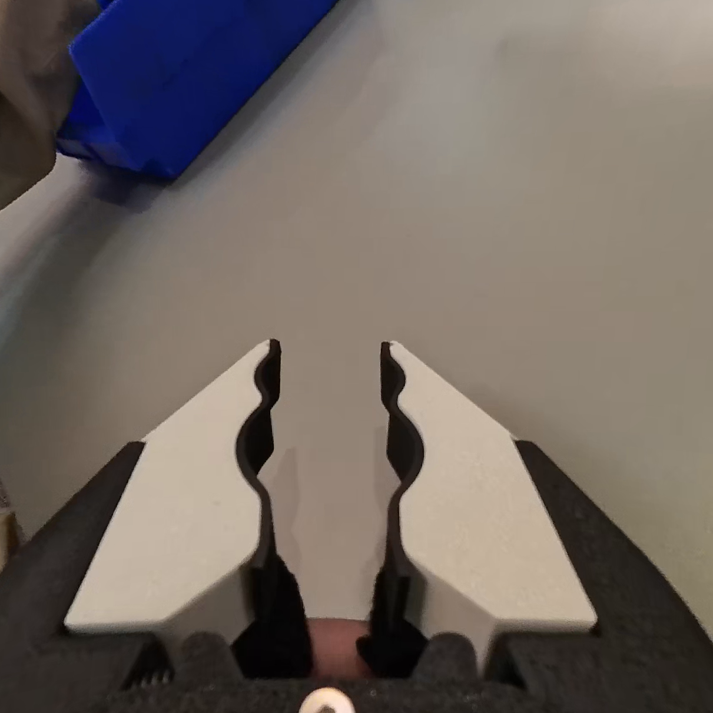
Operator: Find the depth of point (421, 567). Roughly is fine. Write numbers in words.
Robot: seven centimetres
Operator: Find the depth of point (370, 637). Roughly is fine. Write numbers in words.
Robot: fourteen centimetres
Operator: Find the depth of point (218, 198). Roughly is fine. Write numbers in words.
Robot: thirty-four centimetres
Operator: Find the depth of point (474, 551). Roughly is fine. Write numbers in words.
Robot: seven centimetres
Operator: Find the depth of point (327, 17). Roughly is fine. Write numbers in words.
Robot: forty-three centimetres
